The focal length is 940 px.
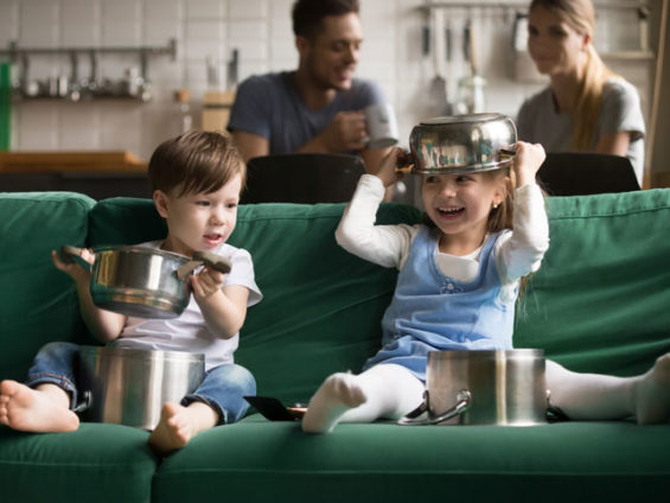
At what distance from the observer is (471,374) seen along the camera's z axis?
1551mm

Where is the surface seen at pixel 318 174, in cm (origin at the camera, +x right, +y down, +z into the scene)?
(-5, -21, 258)

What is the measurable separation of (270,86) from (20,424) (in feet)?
6.40

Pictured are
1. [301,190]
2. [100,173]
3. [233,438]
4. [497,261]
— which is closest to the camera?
[233,438]

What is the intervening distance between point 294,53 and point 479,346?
3.74 metres

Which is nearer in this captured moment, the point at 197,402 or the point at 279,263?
the point at 197,402

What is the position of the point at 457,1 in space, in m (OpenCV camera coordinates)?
(0.68, -1.39, 5.24)

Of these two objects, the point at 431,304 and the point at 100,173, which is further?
the point at 100,173

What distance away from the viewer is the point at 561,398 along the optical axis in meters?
1.70

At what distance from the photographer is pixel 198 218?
194 cm

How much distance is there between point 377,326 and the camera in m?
2.02

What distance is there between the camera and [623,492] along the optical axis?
1335 millimetres

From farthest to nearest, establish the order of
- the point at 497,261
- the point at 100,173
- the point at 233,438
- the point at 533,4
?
the point at 100,173
the point at 533,4
the point at 497,261
the point at 233,438

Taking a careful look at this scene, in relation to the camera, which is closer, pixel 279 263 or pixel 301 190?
pixel 279 263

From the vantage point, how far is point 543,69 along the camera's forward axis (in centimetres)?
312

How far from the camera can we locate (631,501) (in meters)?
1.33

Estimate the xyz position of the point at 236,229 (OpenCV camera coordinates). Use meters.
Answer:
(-0.22, -0.05, 2.12)

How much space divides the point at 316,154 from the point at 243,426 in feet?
3.86

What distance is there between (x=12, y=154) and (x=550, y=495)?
383 centimetres

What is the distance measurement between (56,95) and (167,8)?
802mm

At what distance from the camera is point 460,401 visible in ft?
5.08

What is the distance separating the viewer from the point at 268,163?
2568 mm

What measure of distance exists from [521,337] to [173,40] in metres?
3.84
